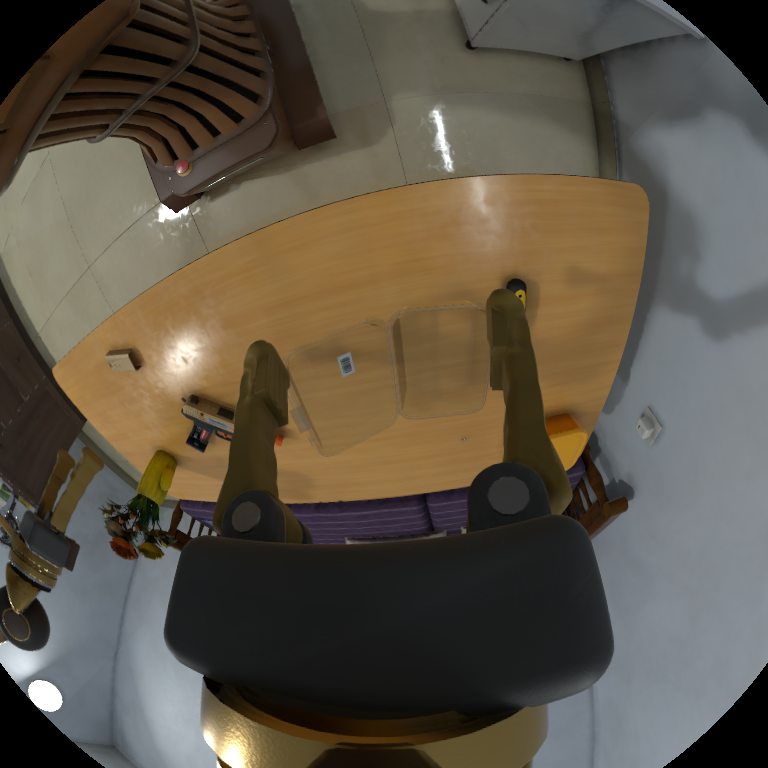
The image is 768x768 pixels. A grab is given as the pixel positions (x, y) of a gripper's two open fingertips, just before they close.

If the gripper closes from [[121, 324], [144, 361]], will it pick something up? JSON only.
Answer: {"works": false, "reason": "misses"}

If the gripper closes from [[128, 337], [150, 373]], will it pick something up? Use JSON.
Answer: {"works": false, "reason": "misses"}

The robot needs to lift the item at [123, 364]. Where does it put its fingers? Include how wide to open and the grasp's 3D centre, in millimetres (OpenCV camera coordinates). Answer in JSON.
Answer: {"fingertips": [[111, 341], [132, 374]], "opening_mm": 82, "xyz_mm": [-501, -48, 383]}

